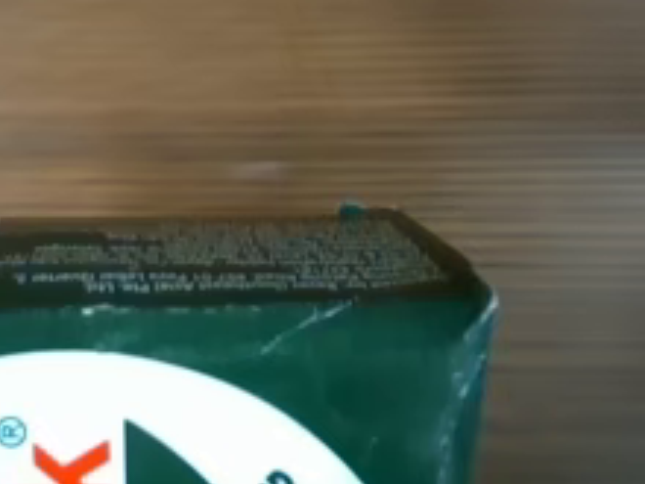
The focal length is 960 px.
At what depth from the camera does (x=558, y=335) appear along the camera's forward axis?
0.202 metres

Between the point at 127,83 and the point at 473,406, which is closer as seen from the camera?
the point at 473,406

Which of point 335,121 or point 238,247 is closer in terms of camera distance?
point 238,247

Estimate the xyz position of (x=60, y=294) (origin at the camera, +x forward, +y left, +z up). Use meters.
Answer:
(0.068, 0.019, -0.004)

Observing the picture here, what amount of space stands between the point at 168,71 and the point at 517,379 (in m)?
0.092

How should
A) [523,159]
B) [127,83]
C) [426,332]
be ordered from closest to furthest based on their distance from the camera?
[426,332], [127,83], [523,159]

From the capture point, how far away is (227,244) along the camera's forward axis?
8.5 centimetres

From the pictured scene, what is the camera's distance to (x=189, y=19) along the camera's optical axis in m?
0.170

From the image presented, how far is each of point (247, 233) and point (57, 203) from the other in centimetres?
9.2

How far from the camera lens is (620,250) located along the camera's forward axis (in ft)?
0.661

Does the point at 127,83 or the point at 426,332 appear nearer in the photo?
the point at 426,332

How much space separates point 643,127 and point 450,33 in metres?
0.042

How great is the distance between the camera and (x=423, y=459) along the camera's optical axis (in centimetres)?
7.3

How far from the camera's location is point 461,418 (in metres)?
0.074

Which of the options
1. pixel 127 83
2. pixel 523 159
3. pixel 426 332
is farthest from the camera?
pixel 523 159

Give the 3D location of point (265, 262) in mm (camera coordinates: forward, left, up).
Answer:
(79, 5, -2)

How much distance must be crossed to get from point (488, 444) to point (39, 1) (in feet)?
0.405

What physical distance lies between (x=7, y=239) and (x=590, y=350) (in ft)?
0.485

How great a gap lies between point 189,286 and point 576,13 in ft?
0.446

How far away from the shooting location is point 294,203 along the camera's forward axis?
0.182 metres

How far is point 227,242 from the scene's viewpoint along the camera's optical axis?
3.34 inches

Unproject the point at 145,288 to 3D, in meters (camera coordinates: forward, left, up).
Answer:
(0.071, 0.013, -0.004)

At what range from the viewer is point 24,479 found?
6.5cm
